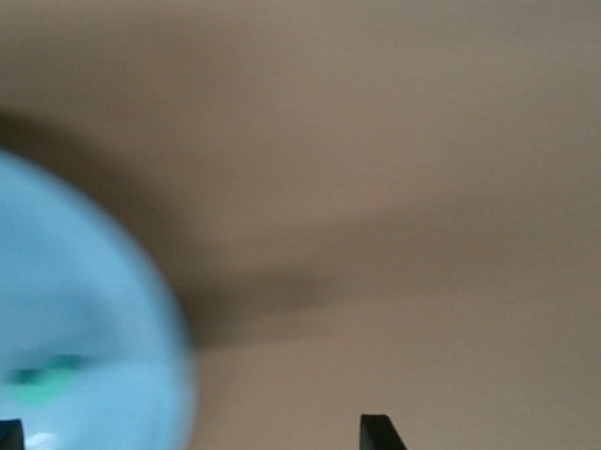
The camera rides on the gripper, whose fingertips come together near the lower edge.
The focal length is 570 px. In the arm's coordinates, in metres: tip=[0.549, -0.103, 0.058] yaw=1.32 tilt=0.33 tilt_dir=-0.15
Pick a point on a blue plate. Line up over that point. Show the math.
Blue plate: at (32, 312)
Going straight down, the gripper lands at: (199, 305)
Offset right in the picture ~ -0.065 m
Offset up in the picture ~ 0.002 m
Picture right, in the arm's axes = (cos(yaw), sin(yaw)) = (cos(1.32), sin(1.32)) = (0.248, 0.969)
Picture up, in the arm's axes = (-sin(yaw), cos(yaw)) = (-0.969, 0.248)
Move = offset right * picture right + offset up * picture up = -0.065 * (0.248, 0.969) + 0.002 * (-0.969, 0.248) = (-0.018, -0.062) m
Goal = tip + move = (0.549, -0.103) + (-0.018, -0.062) = (0.531, -0.165) m
Length of the move = sqrt((-0.018)**2 + (-0.062)**2) = 0.065 m
Lined up before moving (within 0.02 m)? 0.065 >= 0.02, so no
